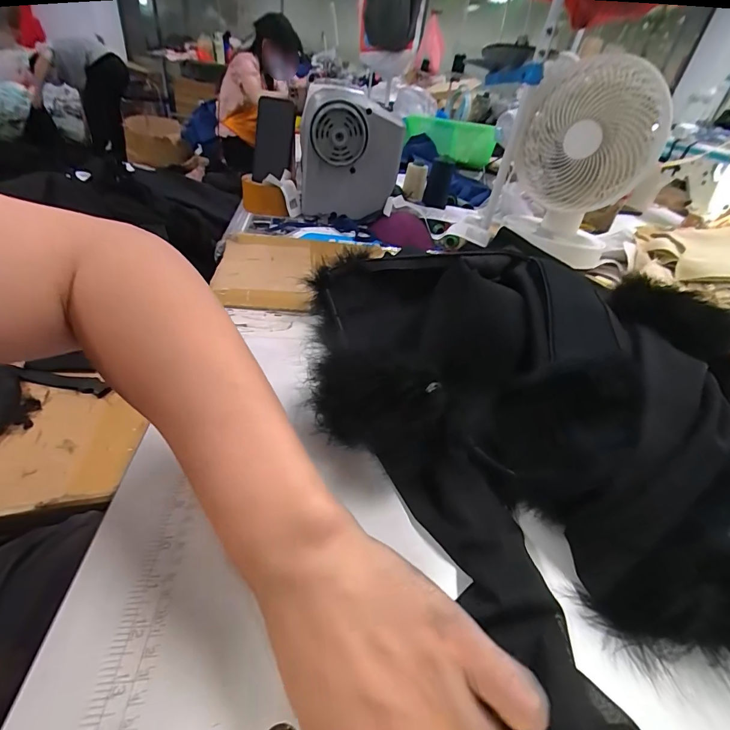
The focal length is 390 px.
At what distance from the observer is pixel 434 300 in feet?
1.450

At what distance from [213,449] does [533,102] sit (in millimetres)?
708

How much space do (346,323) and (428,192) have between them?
51.7cm

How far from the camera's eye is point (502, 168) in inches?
26.31

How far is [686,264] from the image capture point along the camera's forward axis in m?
0.666

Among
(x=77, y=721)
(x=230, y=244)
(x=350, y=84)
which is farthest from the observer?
(x=350, y=84)

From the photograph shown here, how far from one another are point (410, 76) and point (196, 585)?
8.577ft

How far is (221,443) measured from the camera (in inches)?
7.76

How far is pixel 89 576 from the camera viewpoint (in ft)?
0.789

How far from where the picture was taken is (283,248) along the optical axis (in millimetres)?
661

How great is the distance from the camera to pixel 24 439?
497 mm

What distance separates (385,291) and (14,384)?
21.61 inches

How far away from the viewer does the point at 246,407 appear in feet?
0.674

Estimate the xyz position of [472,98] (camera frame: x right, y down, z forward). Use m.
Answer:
(0.511, -1.270, 1.851)

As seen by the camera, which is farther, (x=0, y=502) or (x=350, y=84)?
(x=350, y=84)

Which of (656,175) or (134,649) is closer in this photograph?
(134,649)

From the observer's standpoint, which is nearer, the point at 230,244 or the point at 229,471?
the point at 229,471

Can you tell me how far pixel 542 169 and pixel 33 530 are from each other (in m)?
0.852

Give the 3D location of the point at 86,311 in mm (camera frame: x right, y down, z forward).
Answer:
(-155, -30, 217)

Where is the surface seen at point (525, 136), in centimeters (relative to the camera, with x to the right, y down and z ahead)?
(27.0, -38.3, 65.1)

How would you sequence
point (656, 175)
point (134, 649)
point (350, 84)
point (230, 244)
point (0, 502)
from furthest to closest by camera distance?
point (656, 175) > point (350, 84) > point (230, 244) > point (0, 502) > point (134, 649)

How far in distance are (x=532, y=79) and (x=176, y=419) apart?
726 millimetres

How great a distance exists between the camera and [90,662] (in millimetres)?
208
